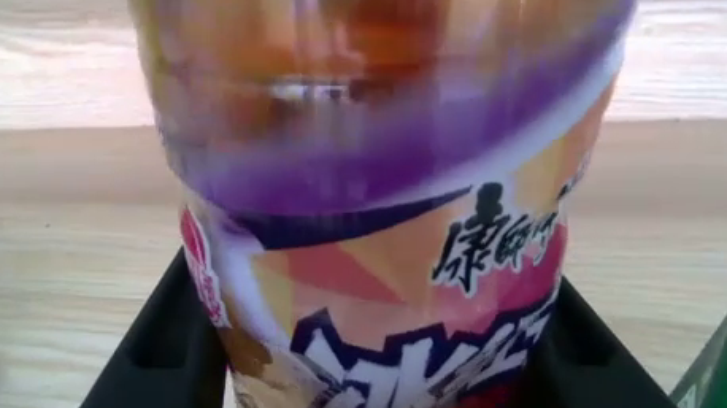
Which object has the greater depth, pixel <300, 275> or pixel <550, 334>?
Pixel <550, 334>.
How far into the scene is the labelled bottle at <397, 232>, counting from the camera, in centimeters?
6.5 cm.
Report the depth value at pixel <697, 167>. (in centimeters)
35.8 cm.
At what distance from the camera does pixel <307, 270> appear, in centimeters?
6.7 cm.
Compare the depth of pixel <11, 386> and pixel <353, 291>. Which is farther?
Pixel <11, 386>.
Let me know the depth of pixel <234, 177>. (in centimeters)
6.4 cm.
